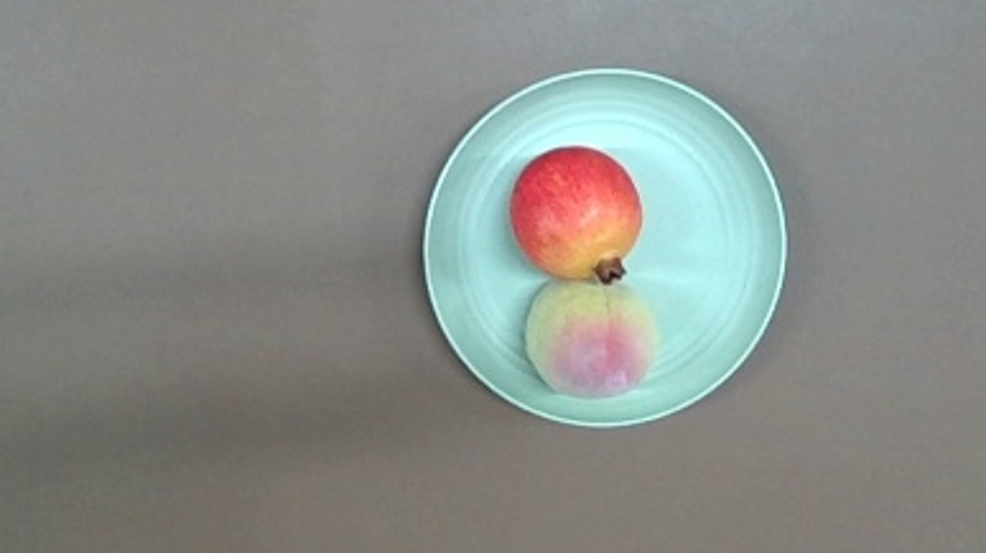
Prompt: is the red fruit at 574,207 over 2.3 in wide
Response: Yes.

Prompt: For this image, determine the depth of the red fruit at 574,207. Reply in plain English.
Response: The red fruit at 574,207 lies at roughly 21.8 in from the camera.

Prompt: What would you say the width of the green plate at 709,258 is? Reply in plain English.
Response: Measured across, the green plate at 709,258 comes to 8.8 in.

Prompt: Range to the green plate at 709,258? Reply in plain English.
Response: The green plate at 709,258 lies at roughly 24.8 in from the camera.

